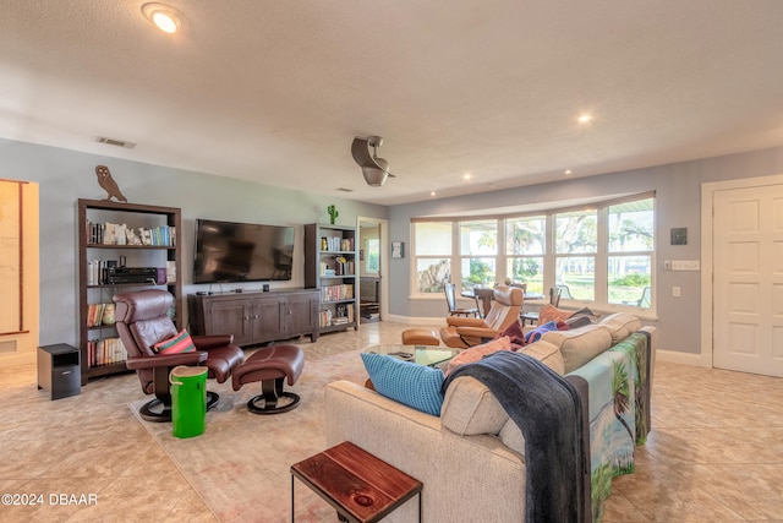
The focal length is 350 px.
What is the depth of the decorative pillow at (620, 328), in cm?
235.2
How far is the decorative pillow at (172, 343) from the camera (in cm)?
297.9
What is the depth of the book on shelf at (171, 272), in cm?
409.8
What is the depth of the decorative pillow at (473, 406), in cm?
120.3
